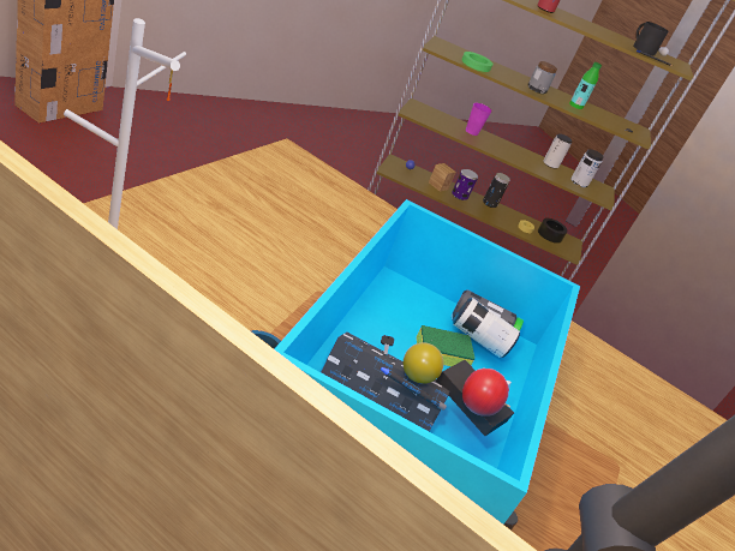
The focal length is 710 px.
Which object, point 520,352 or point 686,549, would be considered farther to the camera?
point 520,352

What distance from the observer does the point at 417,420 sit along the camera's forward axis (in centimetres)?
117.1

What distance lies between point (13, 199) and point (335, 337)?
0.787 m

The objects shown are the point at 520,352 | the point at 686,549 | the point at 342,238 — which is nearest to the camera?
the point at 686,549

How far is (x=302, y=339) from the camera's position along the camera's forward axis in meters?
1.094

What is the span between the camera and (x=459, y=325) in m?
1.388

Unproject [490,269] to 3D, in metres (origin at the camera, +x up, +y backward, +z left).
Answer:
(0.013, -1.478, -0.258)

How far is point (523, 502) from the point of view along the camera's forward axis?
1160 millimetres

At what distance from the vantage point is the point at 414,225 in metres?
1.497

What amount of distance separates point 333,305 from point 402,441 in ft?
1.003

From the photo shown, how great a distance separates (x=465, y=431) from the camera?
124.4 cm

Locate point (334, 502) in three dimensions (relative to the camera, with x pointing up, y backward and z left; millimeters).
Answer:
(-166, -515, 24)

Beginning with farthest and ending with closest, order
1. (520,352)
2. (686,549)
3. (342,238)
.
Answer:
(342,238) → (520,352) → (686,549)

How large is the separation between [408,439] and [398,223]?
58.2cm

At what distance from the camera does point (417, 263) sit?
1.538m

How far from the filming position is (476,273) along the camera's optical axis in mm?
1495

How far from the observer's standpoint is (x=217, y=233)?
1479mm

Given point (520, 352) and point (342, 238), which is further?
point (342, 238)

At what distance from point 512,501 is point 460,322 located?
1.543 ft

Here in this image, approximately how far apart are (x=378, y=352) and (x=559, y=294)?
446 millimetres

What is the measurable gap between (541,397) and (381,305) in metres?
0.433

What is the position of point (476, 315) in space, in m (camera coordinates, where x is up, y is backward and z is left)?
(-0.077, -1.372, -0.212)
